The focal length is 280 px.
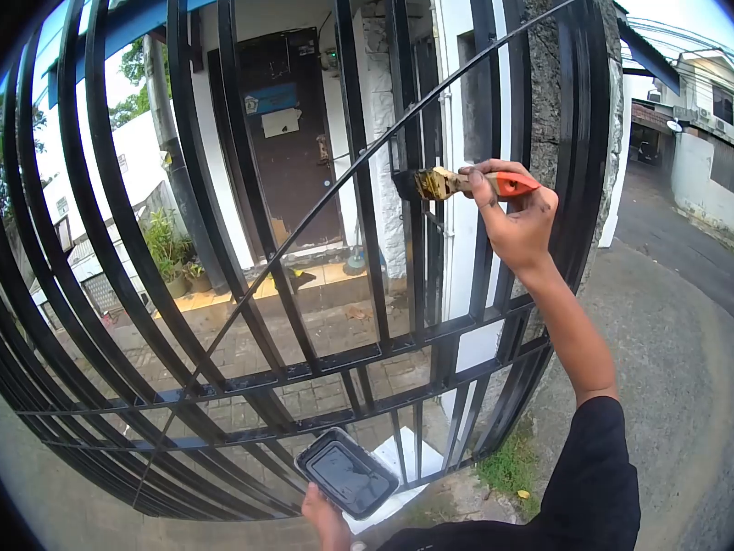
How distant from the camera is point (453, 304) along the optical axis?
3.975ft

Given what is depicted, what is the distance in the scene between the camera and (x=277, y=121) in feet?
7.287

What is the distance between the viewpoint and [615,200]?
2.915 meters

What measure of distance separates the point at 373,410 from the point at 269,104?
253.1 cm

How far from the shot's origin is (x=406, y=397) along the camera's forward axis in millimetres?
636

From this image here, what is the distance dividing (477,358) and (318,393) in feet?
4.651

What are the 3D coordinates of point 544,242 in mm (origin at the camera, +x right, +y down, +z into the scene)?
(164, -32, 223)

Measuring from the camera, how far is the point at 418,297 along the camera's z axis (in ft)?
1.497

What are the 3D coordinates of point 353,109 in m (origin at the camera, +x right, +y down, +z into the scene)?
(-0.122, -1.310, 1.950)

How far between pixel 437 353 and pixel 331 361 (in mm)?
244

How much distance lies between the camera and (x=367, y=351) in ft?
1.713

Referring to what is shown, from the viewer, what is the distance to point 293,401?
182.5 cm

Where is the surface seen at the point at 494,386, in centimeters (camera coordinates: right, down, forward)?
(52.2, 45.9, 101.1)

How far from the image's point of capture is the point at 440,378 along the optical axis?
24.44 inches

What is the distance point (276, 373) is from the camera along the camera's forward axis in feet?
1.528

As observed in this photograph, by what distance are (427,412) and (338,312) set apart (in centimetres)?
133.2
